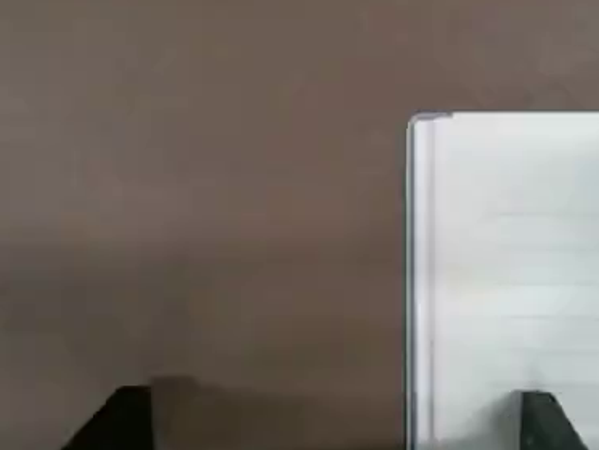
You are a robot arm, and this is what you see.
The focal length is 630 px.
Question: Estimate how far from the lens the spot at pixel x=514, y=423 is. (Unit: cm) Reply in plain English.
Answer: Roughly 14.6cm.

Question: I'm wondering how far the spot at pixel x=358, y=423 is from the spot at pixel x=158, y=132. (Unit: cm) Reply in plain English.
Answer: Best guess: 8.7cm.

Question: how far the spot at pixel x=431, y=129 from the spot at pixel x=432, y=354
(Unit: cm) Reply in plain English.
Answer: approx 5.4cm

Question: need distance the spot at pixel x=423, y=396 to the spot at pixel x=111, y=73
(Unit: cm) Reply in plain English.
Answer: It comes to 11.0cm.

